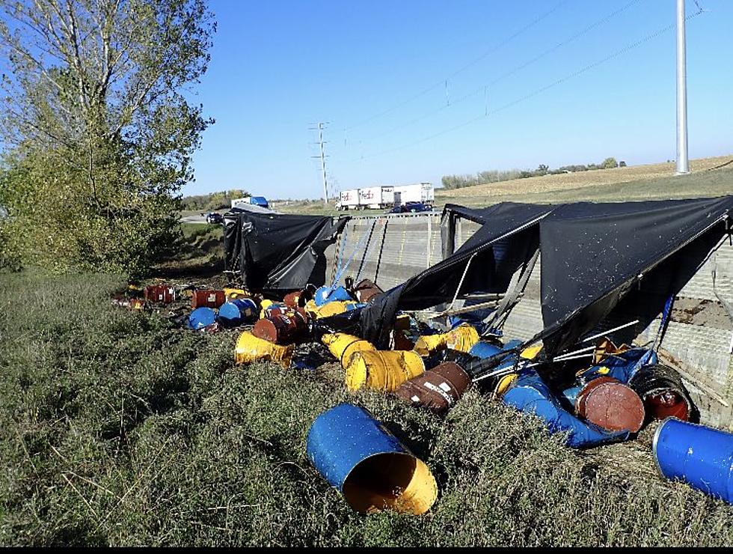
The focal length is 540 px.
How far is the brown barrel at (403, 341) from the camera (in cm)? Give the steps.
Edges: (393, 343), (414, 343)
Real size ≈ 28.8 cm
Size in the image = 414 - 393 = 21 px
Distance = focal length · real size / size in the image = 540 · 28.8 / 21 = 740.6 cm
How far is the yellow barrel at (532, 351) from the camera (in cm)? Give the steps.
Edges: (519, 356), (542, 344)
Real size ≈ 28.2 cm
Size in the image = √((542 - 519)² + (356 - 344)²) = 26 px
Distance = focal length · real size / size in the image = 540 · 28.2 / 26 = 585.7 cm
